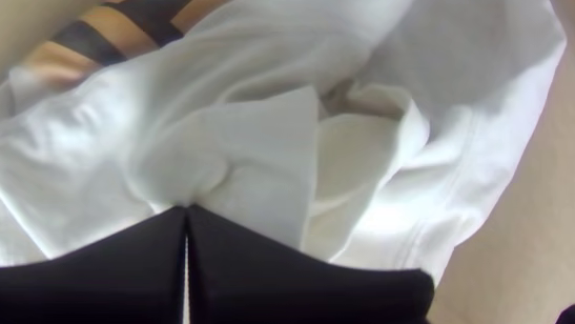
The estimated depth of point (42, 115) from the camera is 119 mm.
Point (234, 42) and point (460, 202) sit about 148 mm from each other.
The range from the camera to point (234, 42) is 158 mm.
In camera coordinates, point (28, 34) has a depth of 163 mm.
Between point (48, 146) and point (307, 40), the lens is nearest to point (48, 146).
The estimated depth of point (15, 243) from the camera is 105 mm.
